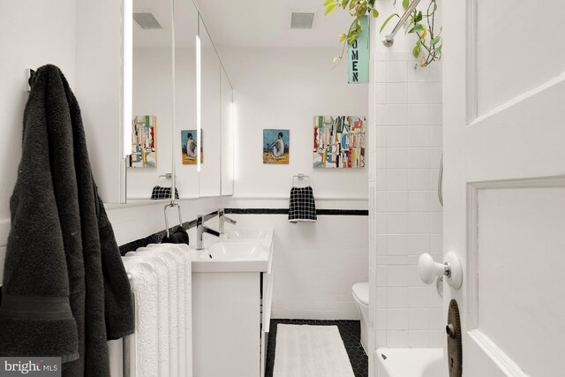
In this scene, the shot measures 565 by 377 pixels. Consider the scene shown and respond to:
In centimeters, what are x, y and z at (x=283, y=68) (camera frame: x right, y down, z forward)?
(1, -118, 293)

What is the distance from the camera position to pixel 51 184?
66 centimetres

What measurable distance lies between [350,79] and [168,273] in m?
1.31

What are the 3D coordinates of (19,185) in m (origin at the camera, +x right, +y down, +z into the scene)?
(-0.57, -0.01, 0.64)

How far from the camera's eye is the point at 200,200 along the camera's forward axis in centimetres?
229

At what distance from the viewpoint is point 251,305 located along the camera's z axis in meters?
1.44

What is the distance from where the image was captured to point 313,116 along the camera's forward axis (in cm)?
291

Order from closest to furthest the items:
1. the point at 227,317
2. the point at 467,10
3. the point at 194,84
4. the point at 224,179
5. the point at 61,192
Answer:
the point at 467,10 < the point at 61,192 < the point at 227,317 < the point at 194,84 < the point at 224,179

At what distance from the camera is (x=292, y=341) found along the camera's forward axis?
2.41 meters

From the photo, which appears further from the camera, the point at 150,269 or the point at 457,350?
the point at 150,269

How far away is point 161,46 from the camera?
1.28 m

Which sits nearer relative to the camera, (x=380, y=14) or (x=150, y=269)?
(x=150, y=269)

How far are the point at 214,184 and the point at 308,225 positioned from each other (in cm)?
112

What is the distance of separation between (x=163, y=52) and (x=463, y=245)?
1320 mm

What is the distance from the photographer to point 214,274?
143cm

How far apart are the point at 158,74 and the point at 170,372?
3.88ft

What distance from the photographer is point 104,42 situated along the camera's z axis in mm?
891

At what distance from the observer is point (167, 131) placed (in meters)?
1.37

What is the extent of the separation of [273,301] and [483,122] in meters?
2.72

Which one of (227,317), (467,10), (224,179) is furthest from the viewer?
(224,179)

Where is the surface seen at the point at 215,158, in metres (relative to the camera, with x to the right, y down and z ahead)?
(-0.50, -0.23, 2.24)

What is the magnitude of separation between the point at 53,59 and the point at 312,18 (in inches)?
81.3
